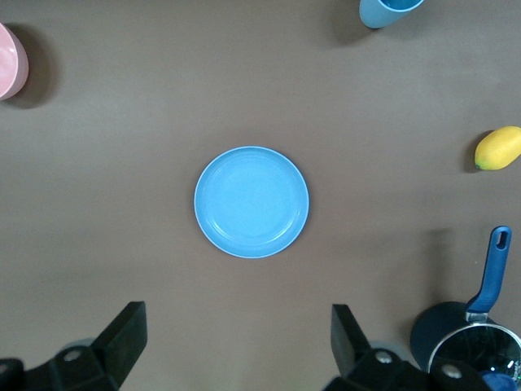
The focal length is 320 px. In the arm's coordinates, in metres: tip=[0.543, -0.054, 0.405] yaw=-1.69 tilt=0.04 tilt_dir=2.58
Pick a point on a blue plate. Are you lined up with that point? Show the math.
Blue plate: pixel (251, 202)
Spot straight below the gripper: (258, 195)
Offset right in the picture ≈ -0.012 m
Offset up in the picture ≈ -0.011 m
Picture right, in the arm's axes = (cos(yaw), sin(yaw)) = (cos(-1.69), sin(-1.69)) = (-0.119, -0.993)
Picture up, in the arm's axes = (-sin(yaw), cos(yaw)) = (0.993, -0.119)
Move = offset right × picture right + offset up × picture up = -0.012 × (-0.119, -0.993) + (-0.011) × (0.993, -0.119) = (-0.009, 0.013) m
Target = tip + move = (0.543, -0.054) + (-0.009, 0.013) = (0.534, -0.041) m
Length of the move = √((-0.009)² + 0.013²) = 0.016 m
Lined up (within 0.02 m)? 0.016 < 0.02, so yes
